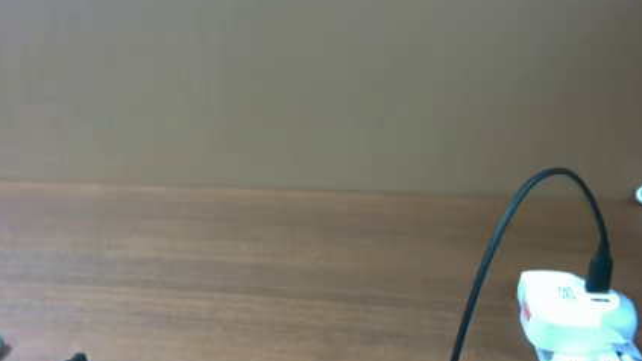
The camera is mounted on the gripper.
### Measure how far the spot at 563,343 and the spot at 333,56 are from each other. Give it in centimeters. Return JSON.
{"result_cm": 40.3}

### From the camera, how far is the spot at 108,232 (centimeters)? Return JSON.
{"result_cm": 55.7}

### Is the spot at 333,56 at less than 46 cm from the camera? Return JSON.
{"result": false}

